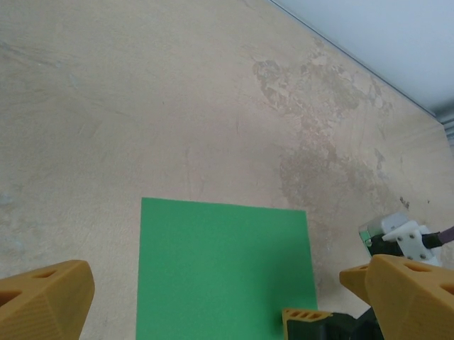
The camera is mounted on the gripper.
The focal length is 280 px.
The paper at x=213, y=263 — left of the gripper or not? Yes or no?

yes

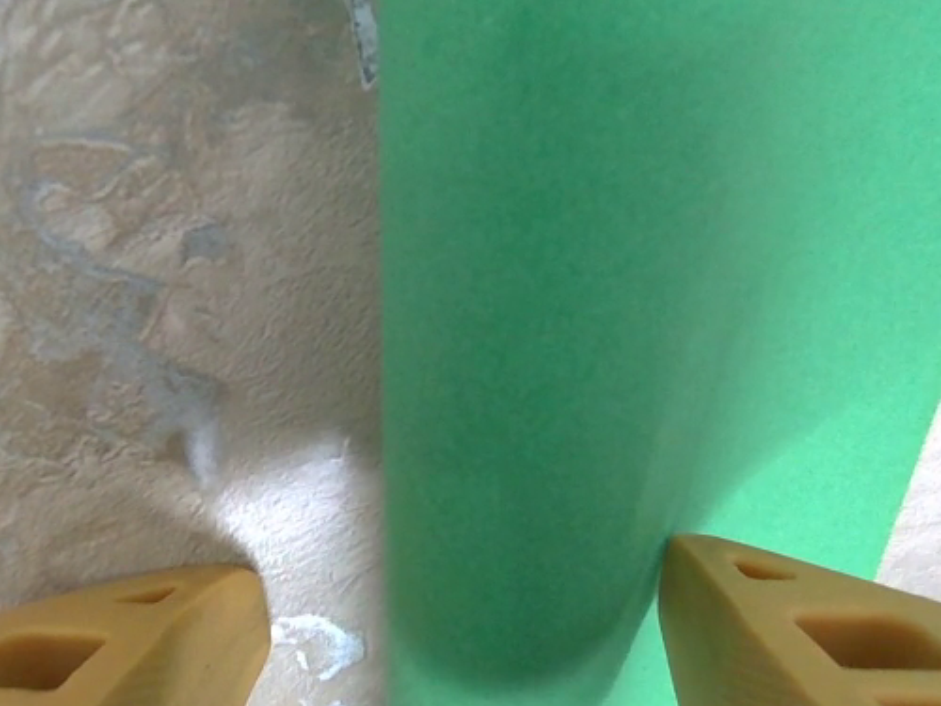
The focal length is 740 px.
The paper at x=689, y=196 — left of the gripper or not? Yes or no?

no

